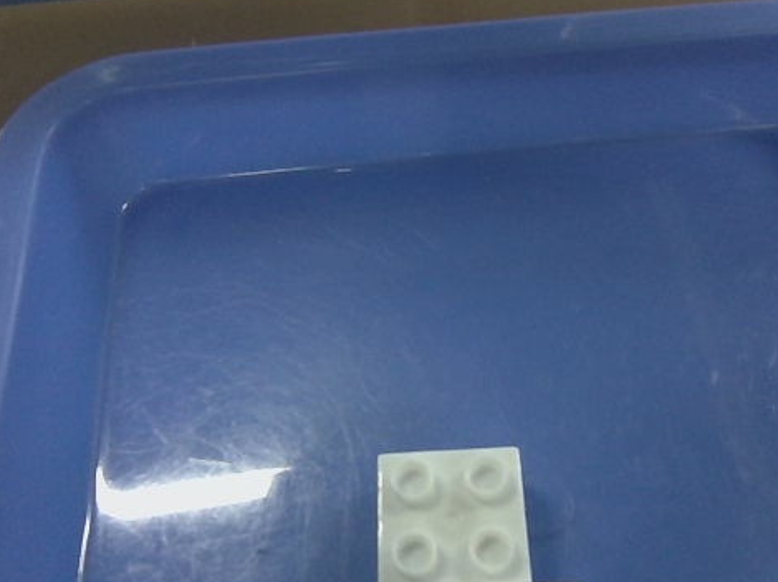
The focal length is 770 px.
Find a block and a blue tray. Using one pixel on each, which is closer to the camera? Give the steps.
Block: at (449, 503), depth ~ 16.2 cm
Blue tray: at (651, 250), depth ~ 21.9 cm
Compare the depths: 16.2 < 21.9
Closer: block
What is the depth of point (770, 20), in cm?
22.2
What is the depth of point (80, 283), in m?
0.21
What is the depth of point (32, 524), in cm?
17.4
